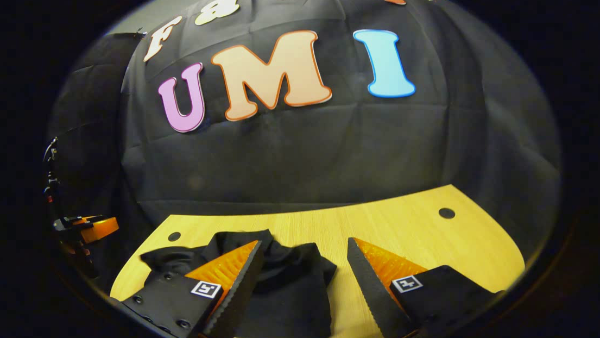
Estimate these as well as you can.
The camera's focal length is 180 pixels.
What's the range from the camera to the spot at pixel [284, 290]?
Answer:
235 mm
What's the range from the camera to the spot at pixel [261, 117]?
Answer:
529 mm
What's the range from the camera to the spot at pixel [206, 224]?
Answer:
480 mm
What's the range from the camera to the spot at pixel [386, 220]?
Answer:
384 mm
What's the range from the camera to the spot at pixel [366, 95]?
Answer:
462 mm
